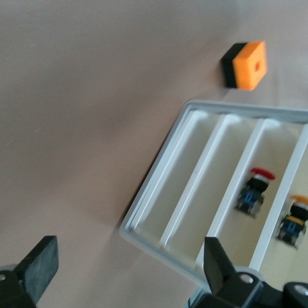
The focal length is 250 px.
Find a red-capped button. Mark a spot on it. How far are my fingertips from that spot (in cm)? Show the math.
Where the fingertips would meet: at (130, 250), depth ≈ 16.4 cm
Red-capped button: at (255, 189), depth ≈ 40.1 cm
Ahead = object depth − fingertip depth = 40.1 − 16.4 = 23.7 cm
Right of the fingertips ≈ 18.7 cm
Down from the fingertips ≈ -0.9 cm
Straight-line distance = √(ahead² + right² + down²) = √(23.7² + 18.7² + (-0.9)²) = 30.2 cm
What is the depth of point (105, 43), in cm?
33.7
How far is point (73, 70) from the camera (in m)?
0.315
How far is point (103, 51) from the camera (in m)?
0.339
